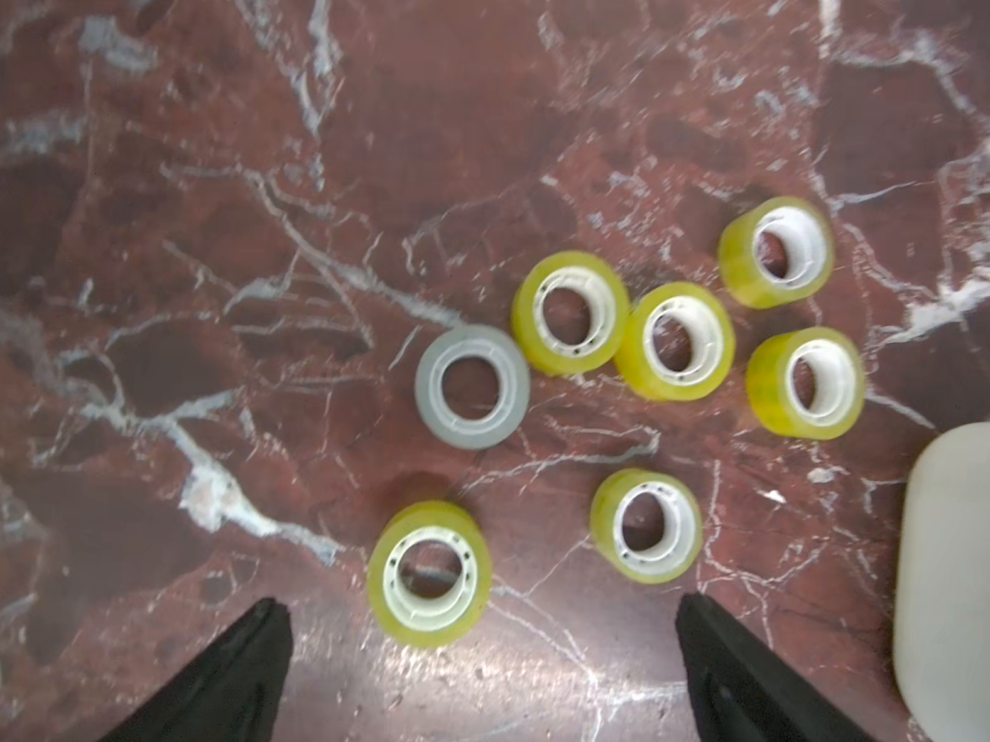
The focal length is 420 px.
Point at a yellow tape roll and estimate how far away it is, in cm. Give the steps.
Pixel: (816, 346)
Endpoints: (805, 329), (805, 437)
Size in the image = 437 − 329 = 108 px
Actual size ≈ 4.5 cm
Depth = focal length × actual size / size in the image = 420 × 4.5 / 108 = 17.5 cm
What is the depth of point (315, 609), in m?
0.173
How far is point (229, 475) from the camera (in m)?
0.172
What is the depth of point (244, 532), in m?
0.171
